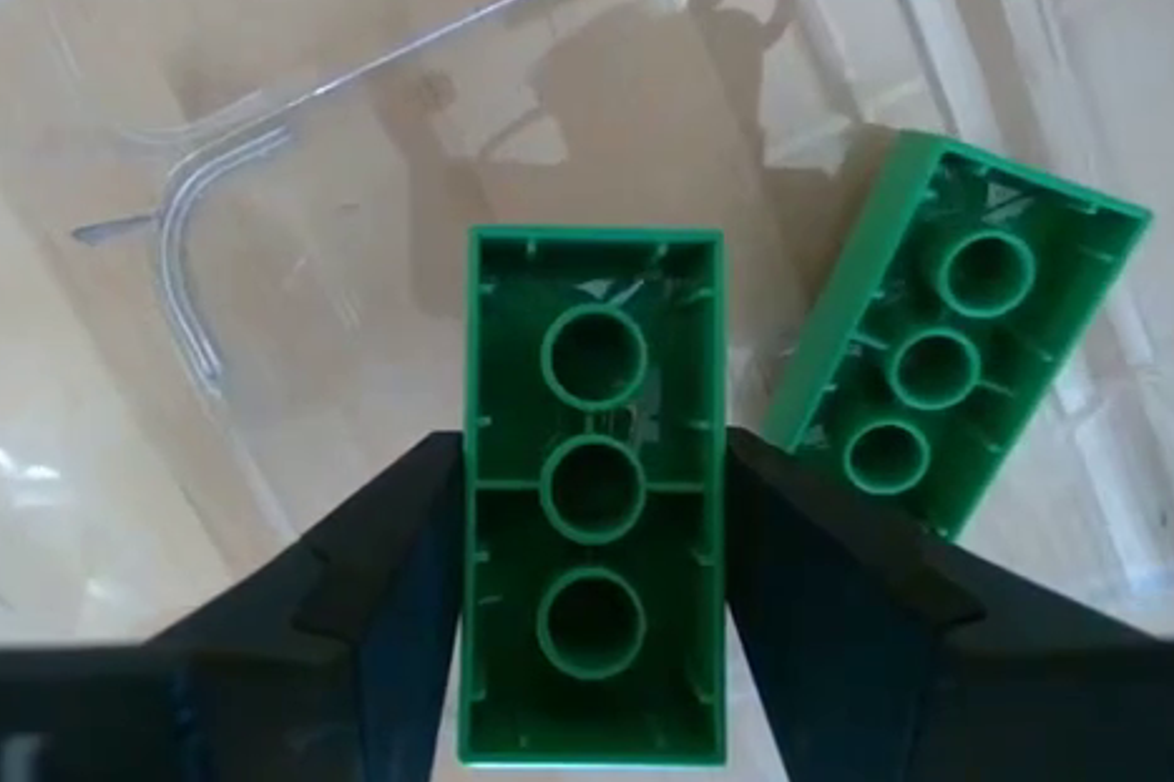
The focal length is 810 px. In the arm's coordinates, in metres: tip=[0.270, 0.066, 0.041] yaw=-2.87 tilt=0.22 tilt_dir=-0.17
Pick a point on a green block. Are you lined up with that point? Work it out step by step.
Green block: pixel (594, 385)
Spot straight below the gripper: (598, 464)
Gap right in the image ≈ 0.001 m
Gap up in the image ≈ 0.013 m
Image right, in the arm's axes = (cos(yaw), sin(yaw)) = (cos(-2.87), sin(-2.87)) = (-0.963, -0.268)
Image up, in the arm's axes = (-sin(yaw), cos(yaw)) = (0.268, -0.963)
Move = gap right × image right + gap up × image up = 0.001 × (-0.963, -0.268) + 0.013 × (0.268, -0.963) = (0.003, -0.013) m
New position = tip + move = (0.270, 0.066) + (0.003, -0.013) = (0.273, 0.053) m
Length of the move = √(0.003² + (-0.013)²) = 0.013 m
Lined up (within 0.02 m)? 0.013 < 0.02, so yes
